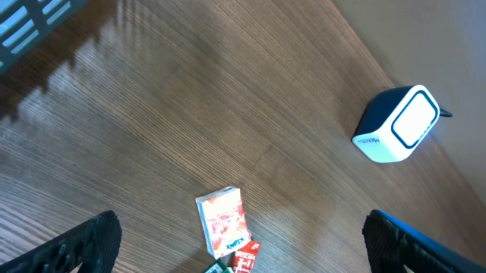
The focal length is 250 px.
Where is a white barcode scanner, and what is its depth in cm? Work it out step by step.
Pixel: (402, 112)
Edge pixels: (373, 98), (417, 144)
Size in pixels = √((417 - 373)² + (144 - 98)²) = 64 px
True size ≈ 10.5 cm
Depth = focal length · true size / size in pixels = 250 · 10.5 / 64 = 41.0 cm
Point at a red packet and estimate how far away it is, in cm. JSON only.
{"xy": [245, 255], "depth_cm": 33.2}
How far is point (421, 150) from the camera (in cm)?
54.0
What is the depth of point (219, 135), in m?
0.33
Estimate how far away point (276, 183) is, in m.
0.36
